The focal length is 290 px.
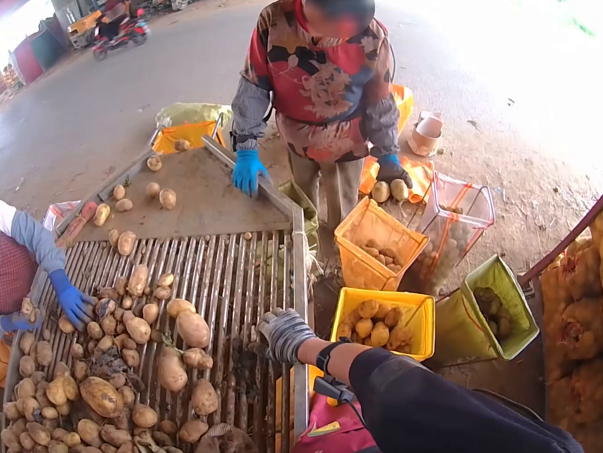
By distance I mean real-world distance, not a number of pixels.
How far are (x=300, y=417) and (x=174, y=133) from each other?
1274mm

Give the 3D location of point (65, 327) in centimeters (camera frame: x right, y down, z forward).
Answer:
(-69.1, 31.2, 58.5)

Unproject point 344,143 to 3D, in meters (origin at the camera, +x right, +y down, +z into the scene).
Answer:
(0.142, -0.268, 0.891)

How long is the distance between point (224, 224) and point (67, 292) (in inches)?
21.15

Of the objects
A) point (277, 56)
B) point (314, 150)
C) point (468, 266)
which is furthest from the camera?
point (468, 266)

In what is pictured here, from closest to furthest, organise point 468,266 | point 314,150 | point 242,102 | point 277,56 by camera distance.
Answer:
point 277,56
point 242,102
point 314,150
point 468,266

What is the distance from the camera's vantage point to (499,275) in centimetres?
83.7

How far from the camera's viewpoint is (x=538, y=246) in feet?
4.499

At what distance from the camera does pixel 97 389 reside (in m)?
0.434

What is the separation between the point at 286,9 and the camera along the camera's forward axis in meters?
0.602

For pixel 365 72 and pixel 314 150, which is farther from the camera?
pixel 314 150

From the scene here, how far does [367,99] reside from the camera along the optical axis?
804 millimetres

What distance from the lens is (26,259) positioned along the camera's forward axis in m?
0.611

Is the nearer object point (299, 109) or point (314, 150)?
point (299, 109)

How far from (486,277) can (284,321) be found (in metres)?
0.796

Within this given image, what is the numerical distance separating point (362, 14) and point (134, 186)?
0.959 m

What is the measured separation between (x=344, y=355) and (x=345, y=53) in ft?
2.300

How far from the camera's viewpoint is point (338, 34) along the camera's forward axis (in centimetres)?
58.5

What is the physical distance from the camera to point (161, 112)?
217.1 centimetres

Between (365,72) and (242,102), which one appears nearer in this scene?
(365,72)

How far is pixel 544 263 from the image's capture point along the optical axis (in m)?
1.130

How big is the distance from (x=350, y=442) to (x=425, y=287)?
3.471ft

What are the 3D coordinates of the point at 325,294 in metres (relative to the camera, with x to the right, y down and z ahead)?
(0.128, 0.361, 1.488)
